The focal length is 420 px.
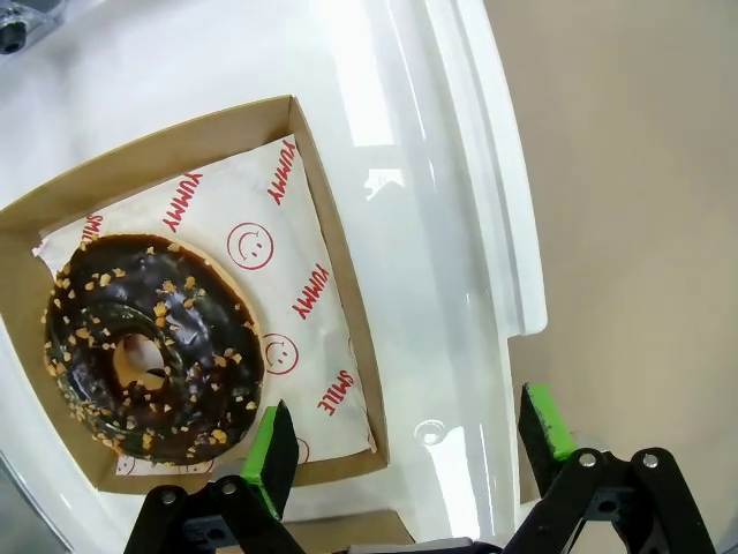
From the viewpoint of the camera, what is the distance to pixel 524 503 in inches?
7.04

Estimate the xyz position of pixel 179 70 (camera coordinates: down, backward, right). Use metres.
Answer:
(-0.074, -0.123, -0.066)

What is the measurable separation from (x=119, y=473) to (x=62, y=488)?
80 millimetres

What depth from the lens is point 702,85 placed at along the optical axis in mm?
142

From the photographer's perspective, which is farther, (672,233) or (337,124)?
(672,233)

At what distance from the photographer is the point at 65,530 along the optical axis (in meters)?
0.188

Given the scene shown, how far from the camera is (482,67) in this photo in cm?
11.6

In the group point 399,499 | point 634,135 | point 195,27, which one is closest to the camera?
point 195,27

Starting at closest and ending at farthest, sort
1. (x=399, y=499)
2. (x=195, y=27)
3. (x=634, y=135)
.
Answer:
(x=195, y=27) < (x=634, y=135) < (x=399, y=499)

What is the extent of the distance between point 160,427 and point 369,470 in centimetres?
7.7

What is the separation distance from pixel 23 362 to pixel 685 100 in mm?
319

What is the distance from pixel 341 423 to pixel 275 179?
3.88 inches

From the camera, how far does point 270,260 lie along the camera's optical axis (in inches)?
5.77

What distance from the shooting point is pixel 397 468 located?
6.91 inches

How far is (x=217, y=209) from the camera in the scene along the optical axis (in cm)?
14.0

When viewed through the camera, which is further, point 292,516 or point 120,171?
point 292,516

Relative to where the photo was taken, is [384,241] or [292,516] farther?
[292,516]

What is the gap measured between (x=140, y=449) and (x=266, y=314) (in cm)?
7.3

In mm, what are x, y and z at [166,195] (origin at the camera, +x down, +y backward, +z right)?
(-32, -137, -72)

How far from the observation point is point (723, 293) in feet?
0.569

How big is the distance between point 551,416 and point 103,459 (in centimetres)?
18.6

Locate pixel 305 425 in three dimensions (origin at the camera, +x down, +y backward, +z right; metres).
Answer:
(0.059, -0.165, -0.026)

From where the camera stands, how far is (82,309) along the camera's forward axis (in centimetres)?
12.4
